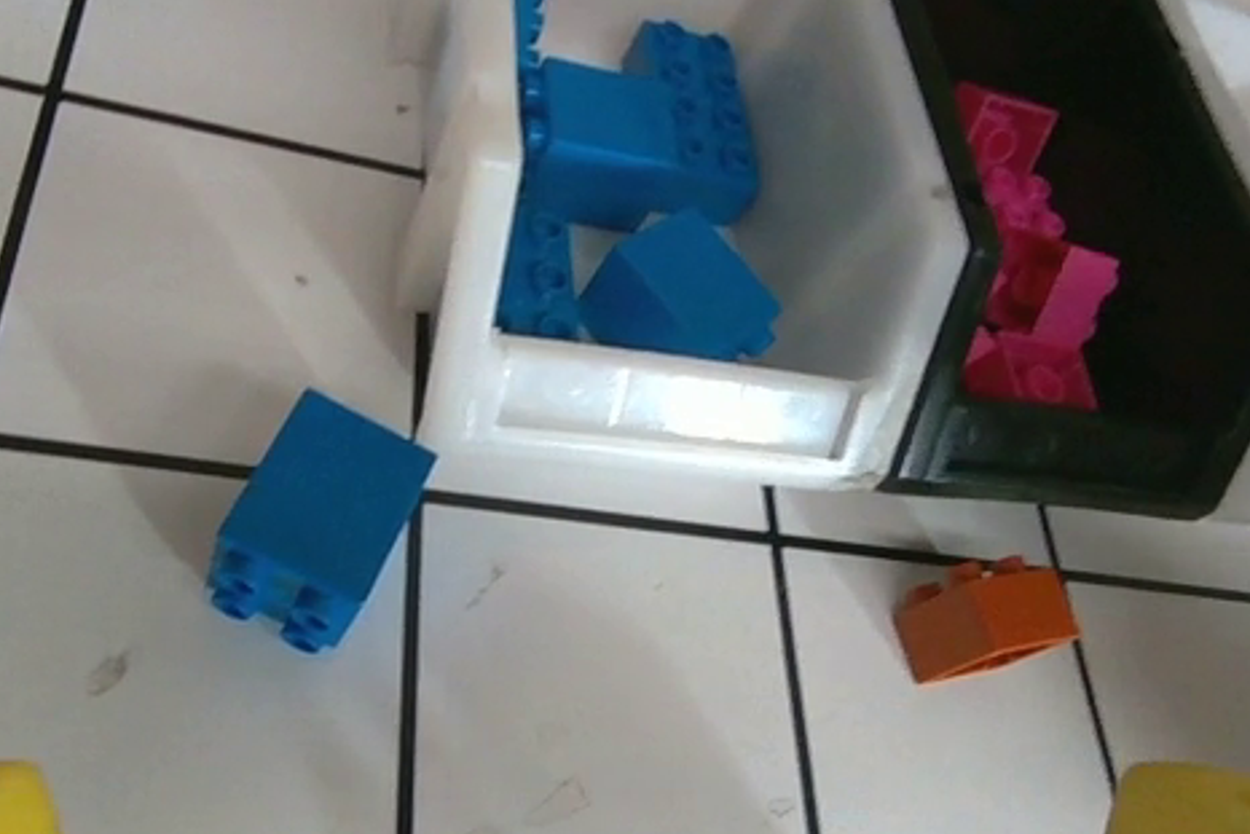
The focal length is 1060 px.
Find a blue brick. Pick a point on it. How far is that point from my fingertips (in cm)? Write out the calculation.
Where the fingertips would meet: pixel (579, 816), depth ≈ 9.4 cm
Blue brick: pixel (320, 518), depth ≈ 21.1 cm
Ahead = object depth - fingertip depth = 21.1 - 9.4 = 11.7 cm
Right of the fingertips ≈ -5.0 cm
Down from the fingertips ≈ -1.6 cm
Total distance = √(ahead² + right² + down²) = √(11.7² + (-5.0)² + (-1.6)²) = 12.8 cm
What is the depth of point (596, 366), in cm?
23.7
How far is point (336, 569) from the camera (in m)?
0.208
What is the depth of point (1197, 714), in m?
0.315
